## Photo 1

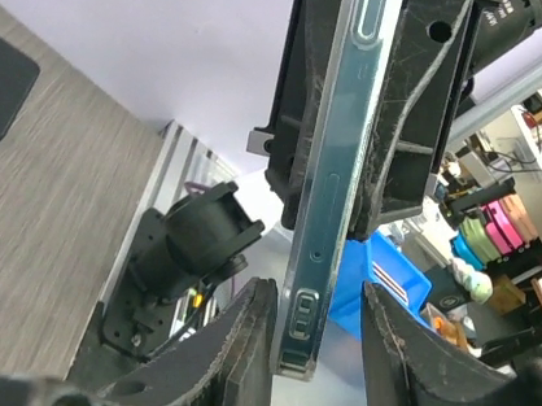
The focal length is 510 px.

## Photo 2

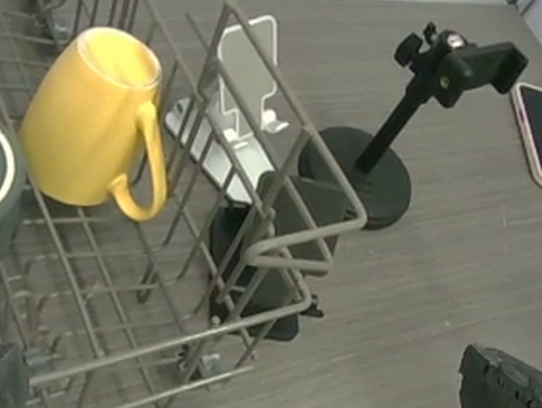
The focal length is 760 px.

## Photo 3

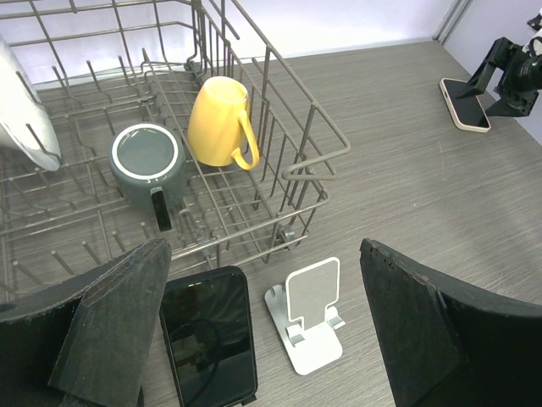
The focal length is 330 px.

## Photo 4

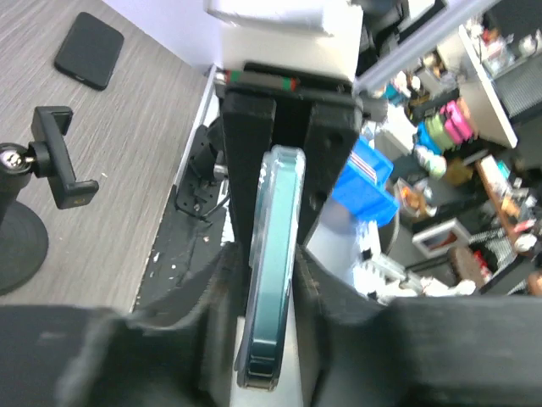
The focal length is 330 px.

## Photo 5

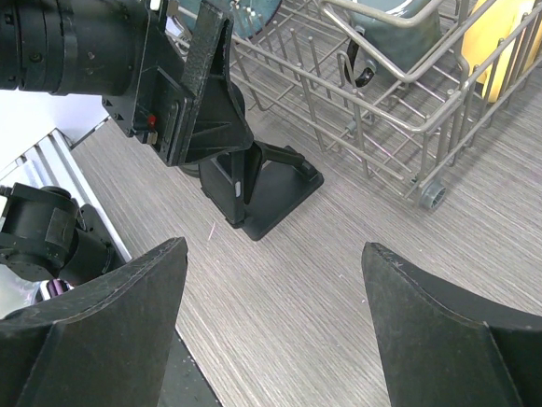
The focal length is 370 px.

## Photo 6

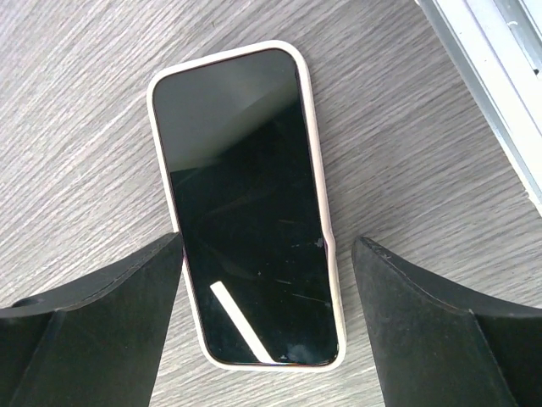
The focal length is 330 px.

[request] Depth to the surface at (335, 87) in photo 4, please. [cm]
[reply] around 14.6 cm
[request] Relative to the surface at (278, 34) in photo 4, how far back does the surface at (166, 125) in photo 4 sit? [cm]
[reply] around 45.4 cm
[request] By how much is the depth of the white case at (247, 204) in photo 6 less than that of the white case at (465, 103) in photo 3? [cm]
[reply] 55.7 cm
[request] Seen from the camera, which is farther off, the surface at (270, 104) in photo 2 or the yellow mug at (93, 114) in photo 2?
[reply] the surface at (270, 104) in photo 2
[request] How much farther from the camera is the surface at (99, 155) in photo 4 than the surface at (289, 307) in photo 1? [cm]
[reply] 35.1 cm
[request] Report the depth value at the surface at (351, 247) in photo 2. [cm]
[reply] around 66.2 cm
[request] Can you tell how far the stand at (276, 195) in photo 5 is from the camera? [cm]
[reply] around 43.9 cm
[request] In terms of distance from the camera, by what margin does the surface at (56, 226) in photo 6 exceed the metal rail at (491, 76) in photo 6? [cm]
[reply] around 7.3 cm
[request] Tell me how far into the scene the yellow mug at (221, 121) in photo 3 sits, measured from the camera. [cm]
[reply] around 42.0 cm
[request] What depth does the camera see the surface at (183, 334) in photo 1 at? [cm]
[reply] around 56.8 cm
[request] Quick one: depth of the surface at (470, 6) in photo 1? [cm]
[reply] around 18.4 cm
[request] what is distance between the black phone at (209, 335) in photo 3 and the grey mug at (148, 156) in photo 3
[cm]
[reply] around 20.6 cm
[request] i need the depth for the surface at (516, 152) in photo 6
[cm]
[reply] around 13.0 cm
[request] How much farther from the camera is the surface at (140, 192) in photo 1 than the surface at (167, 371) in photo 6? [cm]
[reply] 45.6 cm
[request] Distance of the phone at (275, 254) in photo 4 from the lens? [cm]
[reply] around 8.9 cm
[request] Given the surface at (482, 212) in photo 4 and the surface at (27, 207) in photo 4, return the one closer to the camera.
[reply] the surface at (27, 207) in photo 4
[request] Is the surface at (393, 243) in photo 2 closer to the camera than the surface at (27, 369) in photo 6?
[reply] no
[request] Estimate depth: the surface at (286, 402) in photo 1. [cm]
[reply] around 62.8 cm
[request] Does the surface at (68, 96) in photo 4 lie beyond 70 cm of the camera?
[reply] no
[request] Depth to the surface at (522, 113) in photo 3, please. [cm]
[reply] around 62.8 cm
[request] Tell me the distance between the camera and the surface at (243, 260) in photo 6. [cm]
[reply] around 15.9 cm
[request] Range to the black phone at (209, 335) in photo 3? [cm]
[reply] around 28.5 cm
